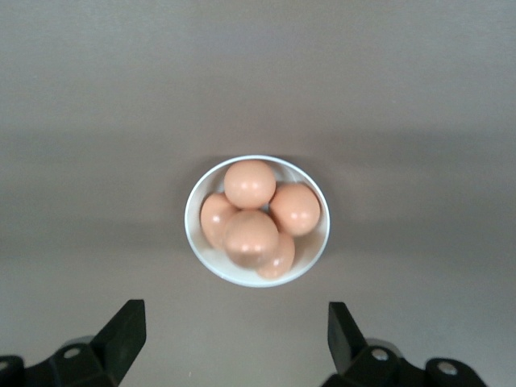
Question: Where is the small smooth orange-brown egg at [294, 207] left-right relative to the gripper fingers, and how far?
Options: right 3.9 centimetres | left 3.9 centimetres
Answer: right 3.9 centimetres

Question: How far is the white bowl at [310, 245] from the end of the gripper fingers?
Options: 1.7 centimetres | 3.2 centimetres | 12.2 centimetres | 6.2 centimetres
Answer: 12.2 centimetres

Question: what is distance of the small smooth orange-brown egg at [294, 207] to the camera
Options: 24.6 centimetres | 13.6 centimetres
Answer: 24.6 centimetres

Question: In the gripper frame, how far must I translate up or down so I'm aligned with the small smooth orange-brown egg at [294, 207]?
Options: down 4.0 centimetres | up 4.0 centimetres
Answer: up 4.0 centimetres

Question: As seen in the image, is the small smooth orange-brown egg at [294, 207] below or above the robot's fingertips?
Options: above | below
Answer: above

